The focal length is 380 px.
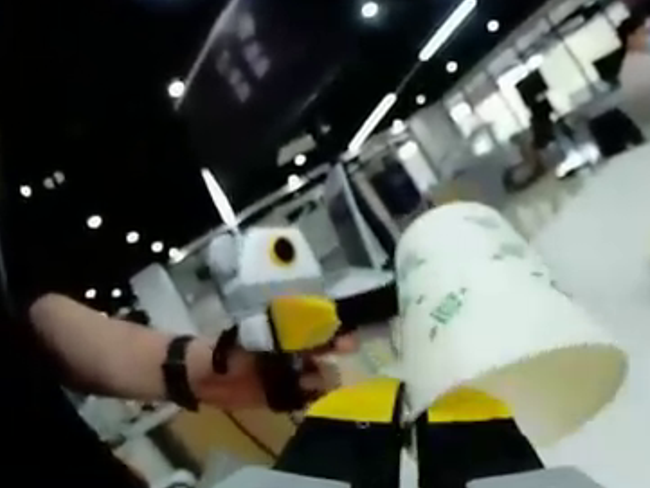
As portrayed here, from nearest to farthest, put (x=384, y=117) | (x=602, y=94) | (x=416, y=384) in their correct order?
(x=416, y=384) → (x=602, y=94) → (x=384, y=117)

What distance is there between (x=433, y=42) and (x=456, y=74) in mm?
1071

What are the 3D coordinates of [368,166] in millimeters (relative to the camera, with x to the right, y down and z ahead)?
(688, -1253, 6085)

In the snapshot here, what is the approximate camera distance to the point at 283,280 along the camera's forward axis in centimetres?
29.1

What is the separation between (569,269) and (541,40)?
5436 mm

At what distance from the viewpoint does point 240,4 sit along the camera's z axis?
72.5cm

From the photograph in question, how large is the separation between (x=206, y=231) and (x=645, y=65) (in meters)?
6.25

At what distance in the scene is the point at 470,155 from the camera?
5349mm

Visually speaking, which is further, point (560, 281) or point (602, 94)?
point (602, 94)

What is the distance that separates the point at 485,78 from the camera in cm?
494.8

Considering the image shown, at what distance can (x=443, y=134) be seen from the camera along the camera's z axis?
5.42 m

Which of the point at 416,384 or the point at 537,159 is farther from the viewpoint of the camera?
the point at 537,159

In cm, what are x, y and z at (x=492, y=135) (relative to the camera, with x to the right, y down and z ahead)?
(244.9, -160.3, 510.9)

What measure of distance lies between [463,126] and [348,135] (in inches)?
70.69

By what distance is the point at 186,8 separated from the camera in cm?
229.6

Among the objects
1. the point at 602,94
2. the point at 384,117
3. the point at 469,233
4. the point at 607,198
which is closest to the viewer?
the point at 469,233

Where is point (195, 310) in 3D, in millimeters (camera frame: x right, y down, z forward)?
(-2210, 1127, 6136)

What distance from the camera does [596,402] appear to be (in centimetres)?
9.7

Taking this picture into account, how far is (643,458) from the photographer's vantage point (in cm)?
18.6

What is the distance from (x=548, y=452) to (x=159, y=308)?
641.6cm

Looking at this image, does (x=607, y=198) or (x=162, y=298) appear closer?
(x=607, y=198)

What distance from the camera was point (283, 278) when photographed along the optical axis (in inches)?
11.47

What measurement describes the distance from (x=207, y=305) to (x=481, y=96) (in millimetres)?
5505
